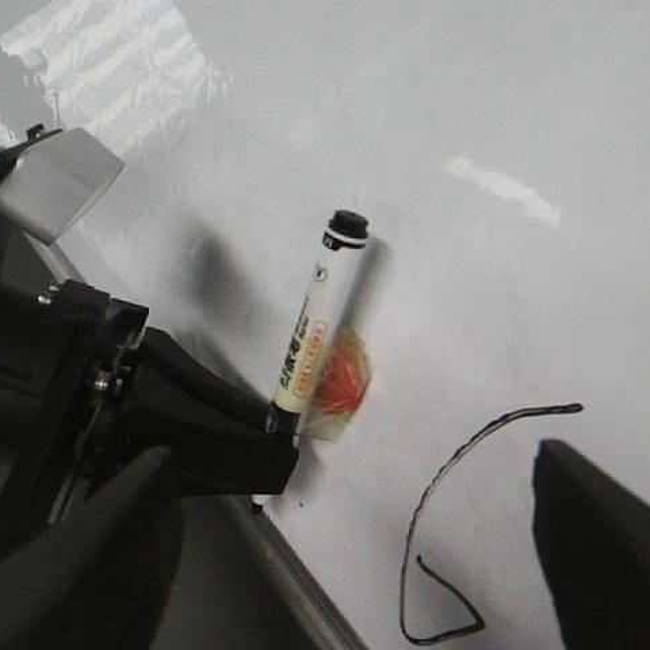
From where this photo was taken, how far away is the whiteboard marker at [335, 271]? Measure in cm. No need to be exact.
approximately 23 cm

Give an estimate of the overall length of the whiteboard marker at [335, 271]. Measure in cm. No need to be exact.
approximately 9 cm

